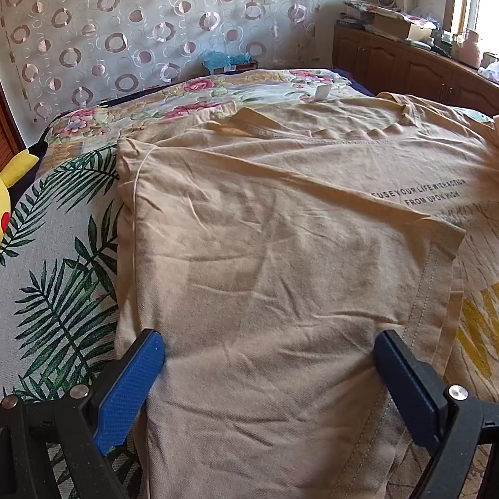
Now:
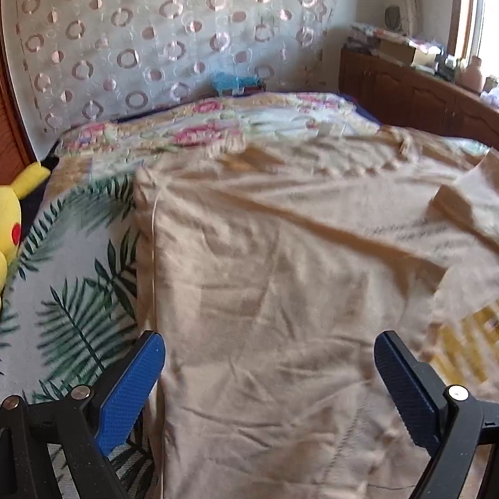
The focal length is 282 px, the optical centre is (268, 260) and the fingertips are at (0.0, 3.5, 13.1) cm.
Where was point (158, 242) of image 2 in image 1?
[140, 213]
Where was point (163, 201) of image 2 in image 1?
[147, 169]
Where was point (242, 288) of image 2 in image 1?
[235, 259]
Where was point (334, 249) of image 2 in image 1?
[339, 213]
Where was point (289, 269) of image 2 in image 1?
[289, 236]
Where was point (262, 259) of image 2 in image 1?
[259, 226]
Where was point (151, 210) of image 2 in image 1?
[133, 179]
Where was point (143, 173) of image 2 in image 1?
[127, 144]
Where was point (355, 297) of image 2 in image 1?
[366, 265]
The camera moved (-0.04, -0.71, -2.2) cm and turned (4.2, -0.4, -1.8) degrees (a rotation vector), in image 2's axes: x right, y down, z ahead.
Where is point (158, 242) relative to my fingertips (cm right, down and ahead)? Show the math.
Same point in image 1: (140, 213)
Lens distortion: too large to triangulate
Depth by eye ≈ 16.7 cm
Right of the camera ≈ -6.9 cm
Down from the camera ≈ -1.1 cm
From the fingertips = (right, down, depth) − fingertips = (-6.9, -1.1, 16.7) − (0.0, 3.5, 13.1) = (-6.9, -4.6, 3.6) cm
Between the fingers? no
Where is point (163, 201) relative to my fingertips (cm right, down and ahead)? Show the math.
Same point in image 1: (147, 169)
Lens distortion: too large to triangulate
Depth by eye ≈ 19.9 cm
Right of the camera ≈ -7.9 cm
Down from the camera ≈ -4.5 cm
From the fingertips = (right, down, depth) − fingertips = (-7.9, -4.5, 19.9) − (0.0, 3.5, 13.1) = (-7.9, -8.0, 6.8) cm
Between the fingers? no
